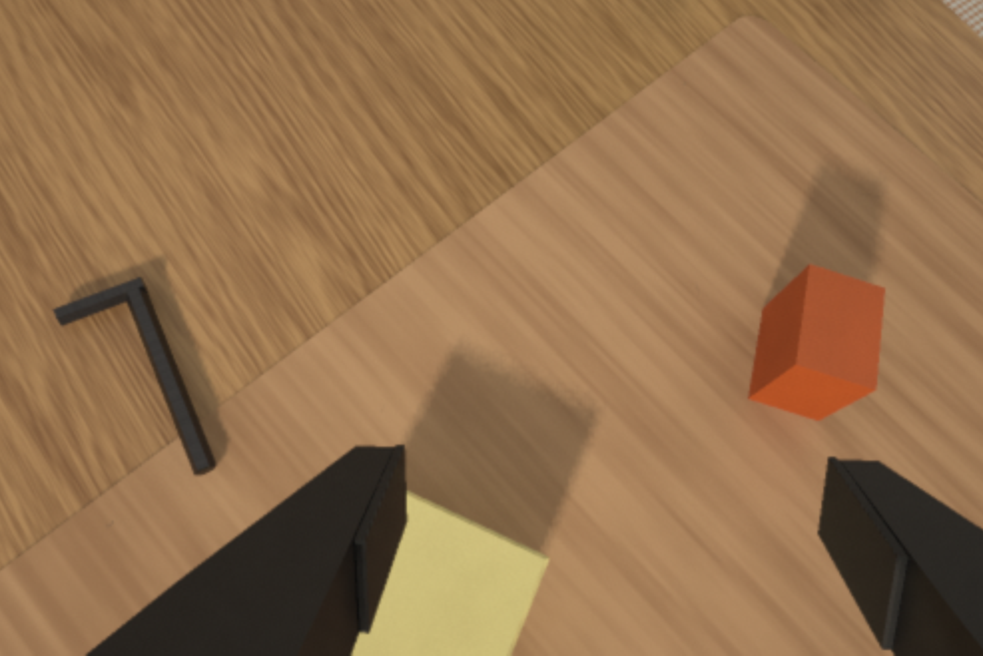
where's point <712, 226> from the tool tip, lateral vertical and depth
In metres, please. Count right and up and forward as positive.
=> 0.051, 0.005, 0.191
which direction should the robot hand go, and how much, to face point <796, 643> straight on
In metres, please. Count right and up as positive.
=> 0.067, -0.110
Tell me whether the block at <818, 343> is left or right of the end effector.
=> right
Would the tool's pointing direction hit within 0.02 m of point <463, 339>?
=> No
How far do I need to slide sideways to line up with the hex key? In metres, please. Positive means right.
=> -0.134
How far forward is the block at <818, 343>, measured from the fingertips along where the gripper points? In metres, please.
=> 0.125
